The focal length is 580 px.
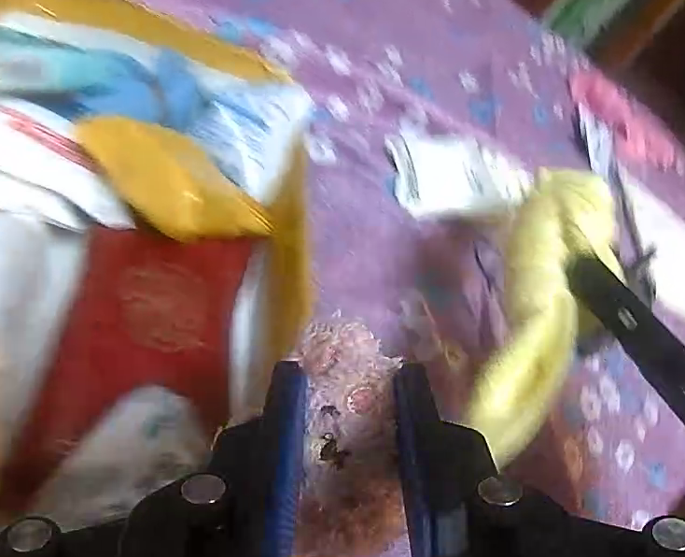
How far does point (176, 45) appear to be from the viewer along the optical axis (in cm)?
29.7

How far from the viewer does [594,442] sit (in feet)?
1.137

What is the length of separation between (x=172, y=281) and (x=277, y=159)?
0.093 m

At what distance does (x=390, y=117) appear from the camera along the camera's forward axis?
0.417 metres

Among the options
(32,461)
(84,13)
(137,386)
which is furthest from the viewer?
(84,13)

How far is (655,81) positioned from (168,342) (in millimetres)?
4868

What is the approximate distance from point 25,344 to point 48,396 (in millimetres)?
21

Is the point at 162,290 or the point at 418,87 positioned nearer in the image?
the point at 162,290

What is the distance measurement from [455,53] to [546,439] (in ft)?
1.363

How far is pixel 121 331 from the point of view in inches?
7.92

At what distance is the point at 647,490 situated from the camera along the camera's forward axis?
34.5 cm

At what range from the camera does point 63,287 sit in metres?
0.202

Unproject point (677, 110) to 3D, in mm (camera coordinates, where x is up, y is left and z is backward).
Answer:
(1293, -2699, -3909)

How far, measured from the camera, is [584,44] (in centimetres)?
144.4

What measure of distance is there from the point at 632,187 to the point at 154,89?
1.859ft

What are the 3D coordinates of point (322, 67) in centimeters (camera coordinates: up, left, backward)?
(14.7, 1.4, -38.3)

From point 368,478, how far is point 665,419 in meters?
0.387

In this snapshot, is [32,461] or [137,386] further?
[137,386]

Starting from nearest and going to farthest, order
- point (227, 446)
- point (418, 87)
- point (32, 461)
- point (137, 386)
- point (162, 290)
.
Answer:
point (227, 446) < point (32, 461) < point (137, 386) < point (162, 290) < point (418, 87)

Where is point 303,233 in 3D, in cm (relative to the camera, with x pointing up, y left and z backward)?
(1.9, 1.7, -24.8)

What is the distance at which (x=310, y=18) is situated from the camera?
0.459 meters

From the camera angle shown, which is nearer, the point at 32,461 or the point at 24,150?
the point at 32,461

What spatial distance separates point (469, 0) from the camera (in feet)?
2.265
